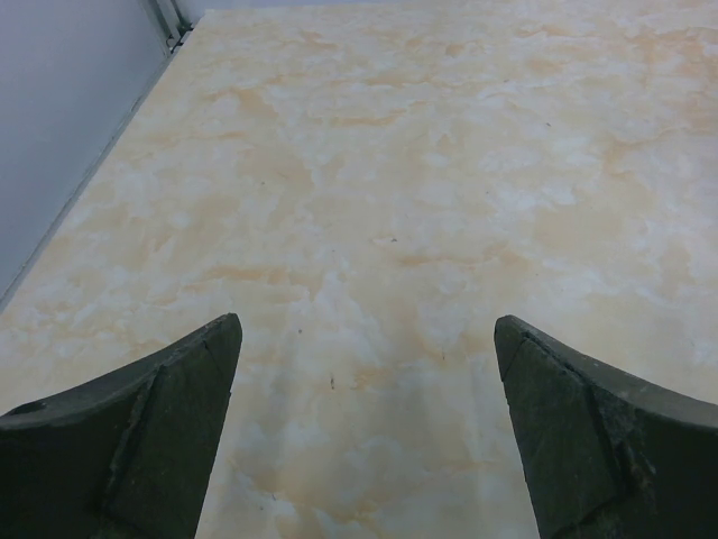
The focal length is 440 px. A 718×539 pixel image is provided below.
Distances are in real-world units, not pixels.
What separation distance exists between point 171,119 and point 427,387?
298 millimetres

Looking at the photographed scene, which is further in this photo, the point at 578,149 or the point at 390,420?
the point at 578,149

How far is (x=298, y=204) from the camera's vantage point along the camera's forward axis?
0.28m

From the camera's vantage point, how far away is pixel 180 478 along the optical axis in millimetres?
104

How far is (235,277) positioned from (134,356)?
68 mm

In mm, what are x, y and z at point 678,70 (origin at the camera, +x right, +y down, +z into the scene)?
(231, -147, 319)

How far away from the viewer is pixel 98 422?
0.239 feet

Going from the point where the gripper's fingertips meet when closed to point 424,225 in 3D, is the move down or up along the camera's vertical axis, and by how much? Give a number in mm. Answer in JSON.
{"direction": "up", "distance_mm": 46}

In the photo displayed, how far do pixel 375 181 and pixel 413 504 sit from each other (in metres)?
0.19

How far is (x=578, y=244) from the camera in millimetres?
243

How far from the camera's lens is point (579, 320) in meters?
0.22

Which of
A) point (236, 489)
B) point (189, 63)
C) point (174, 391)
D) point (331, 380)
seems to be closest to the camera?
point (174, 391)

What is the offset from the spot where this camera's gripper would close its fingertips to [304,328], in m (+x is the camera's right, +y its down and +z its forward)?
(-0.033, 0.012, 0.083)

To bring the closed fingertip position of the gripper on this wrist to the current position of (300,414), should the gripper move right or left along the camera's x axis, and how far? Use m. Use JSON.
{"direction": "left", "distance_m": 0.031}

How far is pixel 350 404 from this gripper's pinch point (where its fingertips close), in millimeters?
73

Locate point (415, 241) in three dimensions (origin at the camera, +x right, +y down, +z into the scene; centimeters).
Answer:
(3.0, -1.7, 25.7)

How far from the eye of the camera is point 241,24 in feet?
1.42

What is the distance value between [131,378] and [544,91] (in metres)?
0.33

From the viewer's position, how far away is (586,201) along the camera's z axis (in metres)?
0.26

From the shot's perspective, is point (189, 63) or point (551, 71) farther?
point (189, 63)

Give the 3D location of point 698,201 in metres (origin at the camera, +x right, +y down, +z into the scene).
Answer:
(0.193, -0.040, 0.251)

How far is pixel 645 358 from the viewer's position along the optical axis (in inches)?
8.02

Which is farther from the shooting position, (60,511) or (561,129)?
(561,129)

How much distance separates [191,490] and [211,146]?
274mm

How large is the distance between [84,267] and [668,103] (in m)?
0.40

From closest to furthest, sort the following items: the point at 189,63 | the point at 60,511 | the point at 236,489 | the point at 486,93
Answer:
the point at 60,511 → the point at 236,489 → the point at 486,93 → the point at 189,63

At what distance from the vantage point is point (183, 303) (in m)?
0.25
